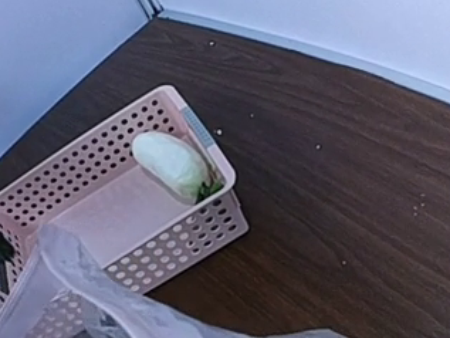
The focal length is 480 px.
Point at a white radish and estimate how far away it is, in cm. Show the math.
Pixel: (178, 166)
Edge pixels: (158, 178), (188, 144)
Apparent span = sqrt((188 - 158)^2 + (178 - 144)^2) = 45 px
Real span: about 5.1 cm
Distance = focal length * real span / apparent span = 480 * 5.1 / 45 = 54.4 cm
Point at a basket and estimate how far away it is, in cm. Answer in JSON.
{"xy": [102, 173], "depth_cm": 62.6}
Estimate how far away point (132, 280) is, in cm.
48.6
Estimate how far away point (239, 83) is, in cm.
65.4
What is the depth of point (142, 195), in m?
0.599
